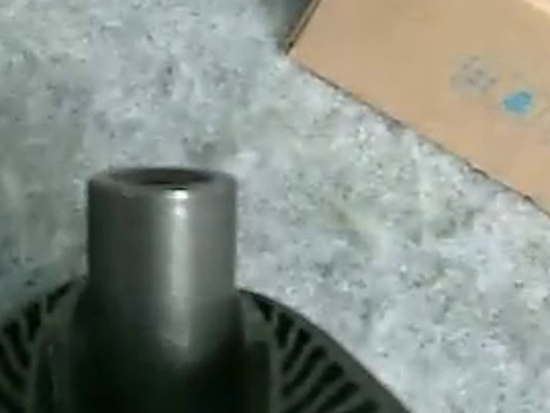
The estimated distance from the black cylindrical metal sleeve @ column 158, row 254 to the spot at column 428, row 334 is 10 cm.
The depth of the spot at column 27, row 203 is 18 cm.
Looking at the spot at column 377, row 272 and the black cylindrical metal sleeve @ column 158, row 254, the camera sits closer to the black cylindrical metal sleeve @ column 158, row 254.
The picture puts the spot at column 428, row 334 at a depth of 19 cm.
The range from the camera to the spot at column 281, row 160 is 20 cm.
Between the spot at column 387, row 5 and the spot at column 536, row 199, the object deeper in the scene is the spot at column 536, row 199.
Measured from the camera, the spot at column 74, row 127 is 19 cm away.
